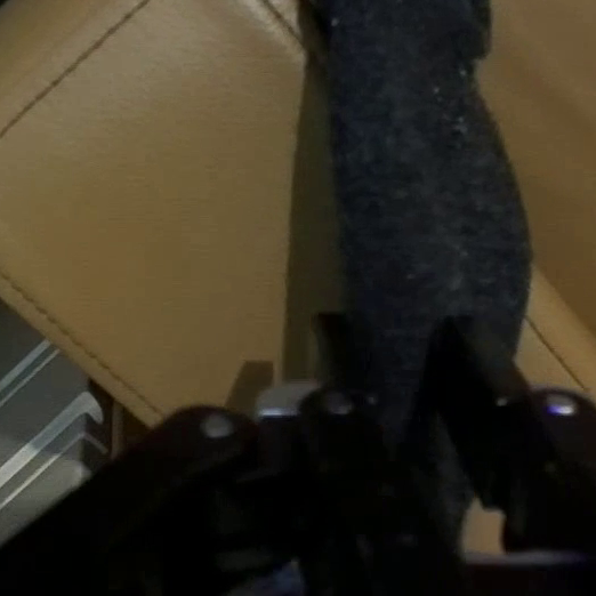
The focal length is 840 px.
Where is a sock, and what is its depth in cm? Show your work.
Pixel: (421, 166)
Edge pixels: (338, 212), (518, 191)
Apparent size = √((518 - 338)² + (212 - 191)²) = 181 px
Real size ≈ 4.1 cm
Distance from the camera = focal length · real size / apparent size = 840 · 4.1 / 181 = 19.0 cm
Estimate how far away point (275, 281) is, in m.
0.230
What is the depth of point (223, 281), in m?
0.228
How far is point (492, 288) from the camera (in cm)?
18.1
